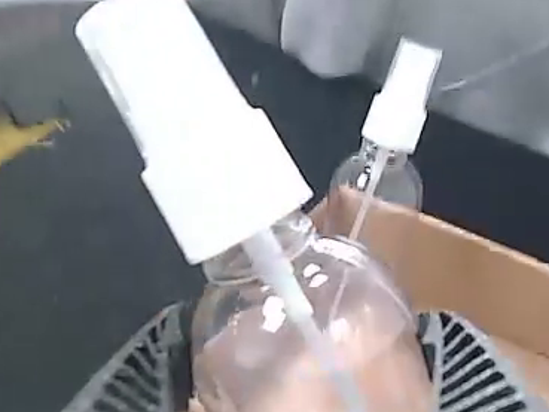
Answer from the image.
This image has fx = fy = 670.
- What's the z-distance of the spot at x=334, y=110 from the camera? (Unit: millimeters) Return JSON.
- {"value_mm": 466}
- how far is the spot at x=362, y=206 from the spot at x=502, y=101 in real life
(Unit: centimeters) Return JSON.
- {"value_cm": 21.6}
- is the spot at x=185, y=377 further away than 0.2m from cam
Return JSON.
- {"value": false}
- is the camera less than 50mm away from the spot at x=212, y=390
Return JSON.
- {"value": false}
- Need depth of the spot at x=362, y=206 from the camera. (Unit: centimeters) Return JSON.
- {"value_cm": 27.9}
